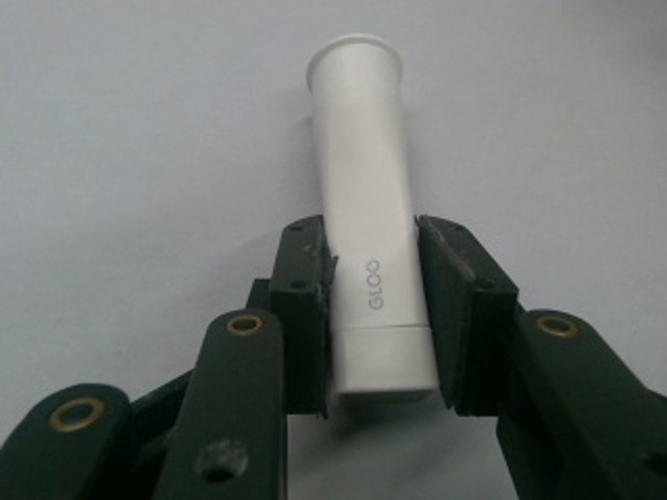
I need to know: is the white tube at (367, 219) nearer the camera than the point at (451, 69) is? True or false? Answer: true
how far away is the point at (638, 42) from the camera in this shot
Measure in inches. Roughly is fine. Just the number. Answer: 6
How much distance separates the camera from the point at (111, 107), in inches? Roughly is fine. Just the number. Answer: 5
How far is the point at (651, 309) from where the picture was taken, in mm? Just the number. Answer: 110
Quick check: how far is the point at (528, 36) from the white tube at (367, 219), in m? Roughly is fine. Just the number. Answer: 0.11
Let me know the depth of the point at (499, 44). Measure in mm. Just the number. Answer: 155
